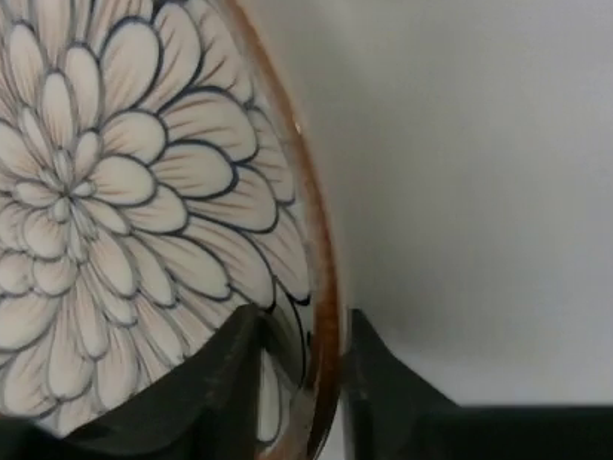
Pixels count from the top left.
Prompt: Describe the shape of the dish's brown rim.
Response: The visible part of the rim is a smooth, curved arc.

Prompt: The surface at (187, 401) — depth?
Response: 84 mm

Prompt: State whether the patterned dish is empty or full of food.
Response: empty in the visible part

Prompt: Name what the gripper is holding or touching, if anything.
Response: the rim of a floral-patterned dish

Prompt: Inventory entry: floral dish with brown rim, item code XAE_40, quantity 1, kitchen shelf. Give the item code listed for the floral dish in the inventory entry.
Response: XAE_40

